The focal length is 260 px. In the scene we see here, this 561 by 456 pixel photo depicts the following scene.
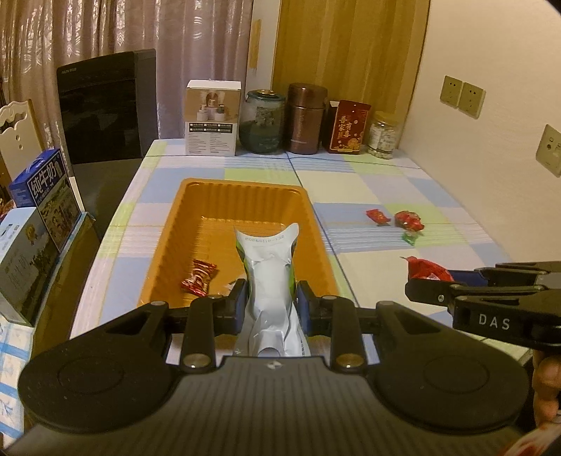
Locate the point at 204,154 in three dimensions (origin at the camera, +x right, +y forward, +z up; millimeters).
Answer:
(-179, 655, 175)

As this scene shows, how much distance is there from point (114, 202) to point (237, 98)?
65.9 cm

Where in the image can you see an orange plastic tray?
(196, 224)

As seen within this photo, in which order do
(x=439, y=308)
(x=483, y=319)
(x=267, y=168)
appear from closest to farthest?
1. (x=483, y=319)
2. (x=439, y=308)
3. (x=267, y=168)

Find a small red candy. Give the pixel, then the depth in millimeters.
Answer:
(198, 276), 330 millimeters

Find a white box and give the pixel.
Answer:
(213, 117)

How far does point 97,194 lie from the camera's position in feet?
2.797

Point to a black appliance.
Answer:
(105, 105)

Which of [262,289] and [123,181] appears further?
[123,181]

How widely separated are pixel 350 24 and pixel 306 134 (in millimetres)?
386

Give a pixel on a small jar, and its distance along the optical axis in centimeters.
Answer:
(384, 135), 74.4 centimeters

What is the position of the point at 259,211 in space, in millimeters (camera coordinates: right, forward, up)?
(-24, 460, 18)

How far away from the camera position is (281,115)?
669mm

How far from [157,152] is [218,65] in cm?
97.6

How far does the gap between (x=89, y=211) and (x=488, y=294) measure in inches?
46.46

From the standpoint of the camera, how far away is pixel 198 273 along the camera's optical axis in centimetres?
33.6

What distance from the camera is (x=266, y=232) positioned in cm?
44.9

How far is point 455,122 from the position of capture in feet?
1.974

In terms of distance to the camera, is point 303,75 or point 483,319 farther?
point 303,75

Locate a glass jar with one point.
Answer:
(261,121)

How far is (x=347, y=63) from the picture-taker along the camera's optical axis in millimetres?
675

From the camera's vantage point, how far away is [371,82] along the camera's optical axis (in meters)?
0.725

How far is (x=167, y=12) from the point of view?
103.6 cm
